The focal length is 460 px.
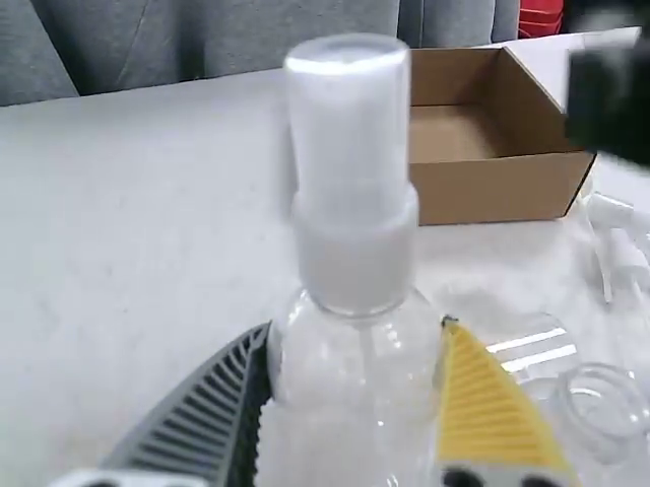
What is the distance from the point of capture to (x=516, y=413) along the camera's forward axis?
84mm

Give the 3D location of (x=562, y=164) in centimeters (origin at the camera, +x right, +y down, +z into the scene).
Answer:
(14.0, -4.7, 27.4)

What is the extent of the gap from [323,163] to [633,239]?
0.930 ft

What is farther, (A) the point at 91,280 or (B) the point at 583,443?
(A) the point at 91,280

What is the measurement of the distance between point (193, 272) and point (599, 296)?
9.29 inches

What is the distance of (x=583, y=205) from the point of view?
321 mm

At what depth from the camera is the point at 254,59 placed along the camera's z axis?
17.23 inches

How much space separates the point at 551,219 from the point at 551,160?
5.4 centimetres

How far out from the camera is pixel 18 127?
15.12 inches

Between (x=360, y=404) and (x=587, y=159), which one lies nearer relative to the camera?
(x=360, y=404)

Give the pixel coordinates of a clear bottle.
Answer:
(350, 356)

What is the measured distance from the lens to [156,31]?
1.340 ft

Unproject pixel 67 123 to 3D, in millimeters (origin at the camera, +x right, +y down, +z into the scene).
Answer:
(-219, -103, 390)

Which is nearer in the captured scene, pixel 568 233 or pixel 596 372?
pixel 596 372

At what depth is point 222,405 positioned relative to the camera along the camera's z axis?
8.8 cm

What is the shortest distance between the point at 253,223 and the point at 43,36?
0.27 metres

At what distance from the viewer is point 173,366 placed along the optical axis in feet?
0.75

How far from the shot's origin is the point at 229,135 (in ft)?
1.25
